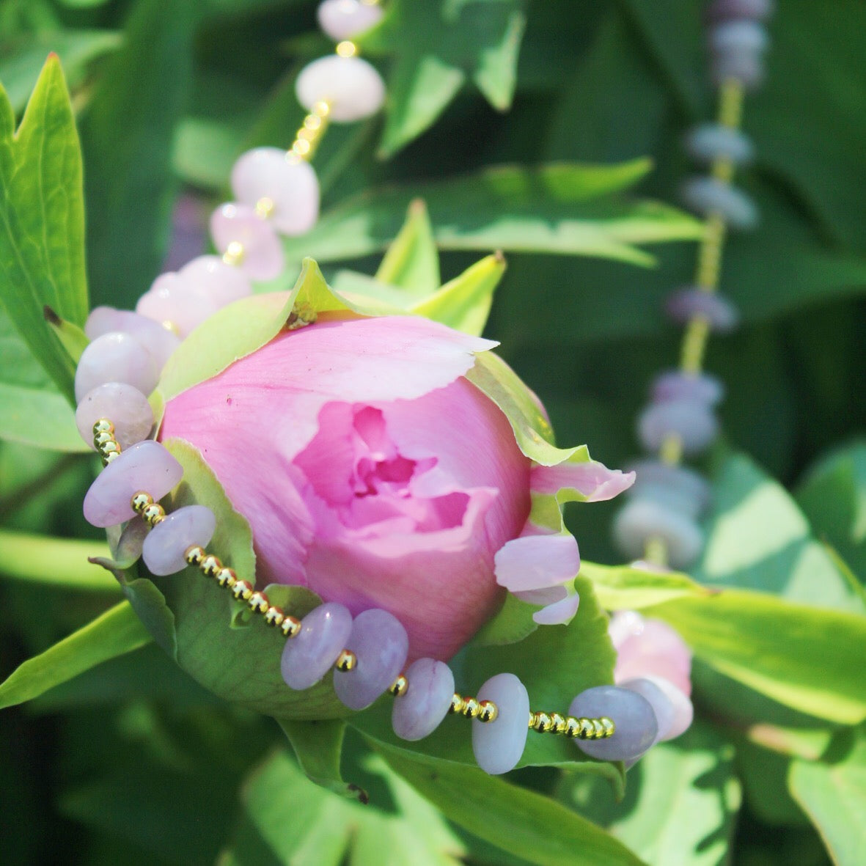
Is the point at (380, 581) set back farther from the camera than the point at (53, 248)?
no
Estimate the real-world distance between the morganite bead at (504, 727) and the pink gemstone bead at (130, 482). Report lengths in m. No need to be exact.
0.04 metres
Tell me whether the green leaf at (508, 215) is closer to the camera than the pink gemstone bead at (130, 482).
no
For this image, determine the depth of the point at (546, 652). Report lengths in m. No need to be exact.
0.14 metres
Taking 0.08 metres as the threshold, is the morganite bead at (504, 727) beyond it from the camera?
yes
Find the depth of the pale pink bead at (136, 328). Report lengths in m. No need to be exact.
0.15 metres
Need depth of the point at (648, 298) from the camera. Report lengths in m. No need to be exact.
0.23 metres
